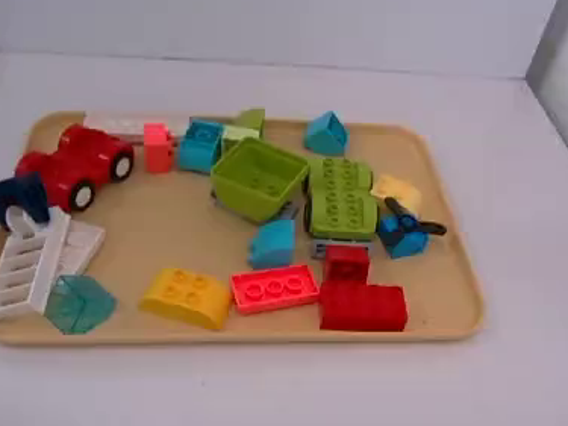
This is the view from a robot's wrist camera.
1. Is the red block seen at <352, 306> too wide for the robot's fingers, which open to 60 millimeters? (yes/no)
no
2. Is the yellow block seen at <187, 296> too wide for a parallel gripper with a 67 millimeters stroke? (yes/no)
no
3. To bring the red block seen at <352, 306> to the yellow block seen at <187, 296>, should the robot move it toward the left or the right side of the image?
left
